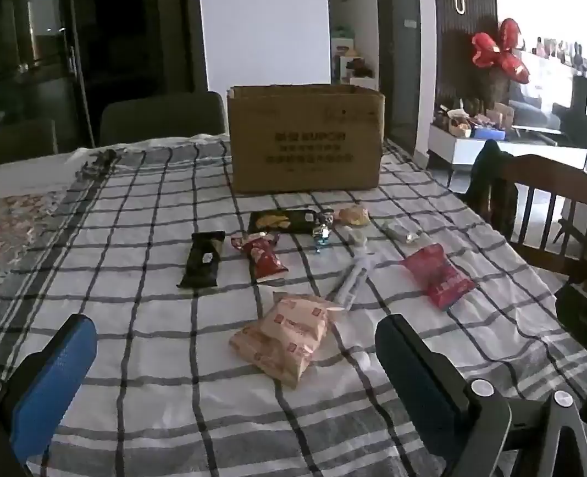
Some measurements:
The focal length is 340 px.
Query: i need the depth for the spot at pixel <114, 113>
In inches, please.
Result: About 32.1 in
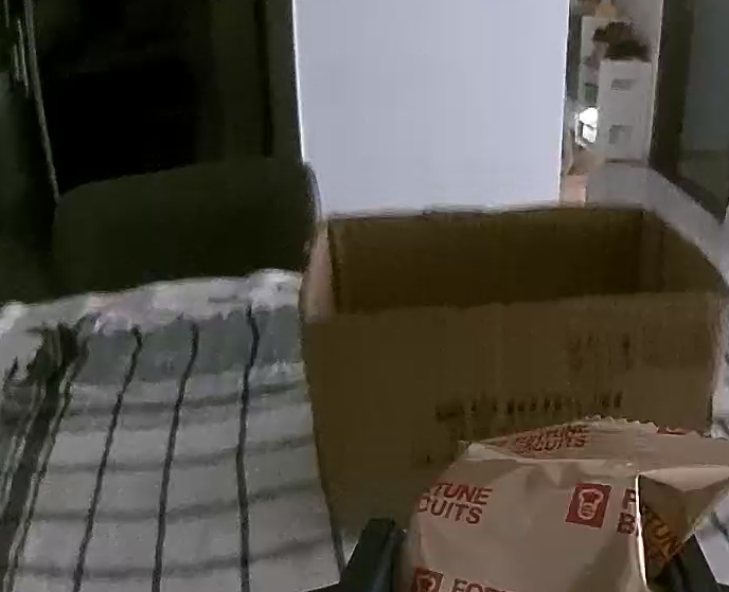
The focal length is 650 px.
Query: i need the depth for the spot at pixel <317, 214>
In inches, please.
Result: About 30.1 in
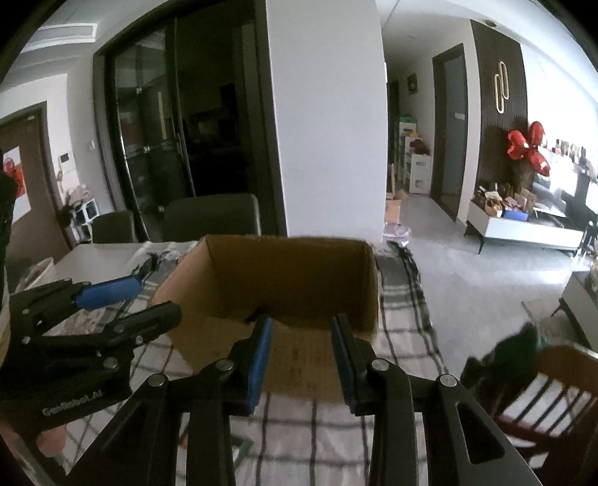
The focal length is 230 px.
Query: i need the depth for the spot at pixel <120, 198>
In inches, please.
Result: About 61.9 in
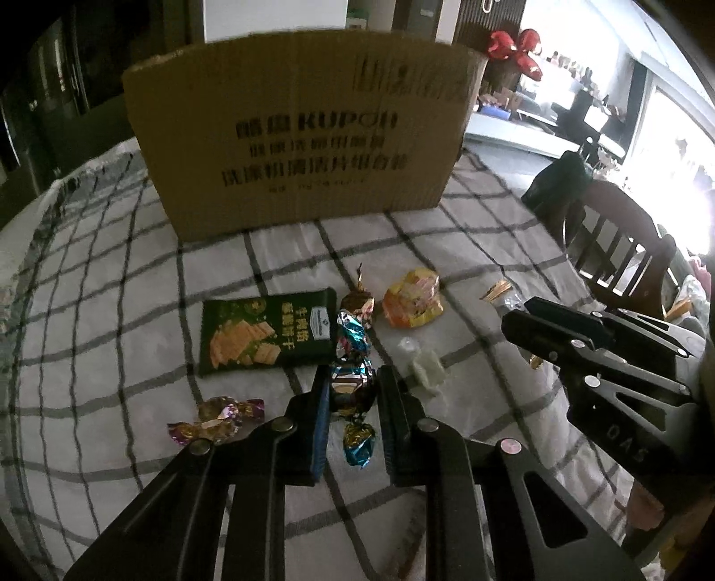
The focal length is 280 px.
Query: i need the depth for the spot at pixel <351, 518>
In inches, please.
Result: About 4.3 in
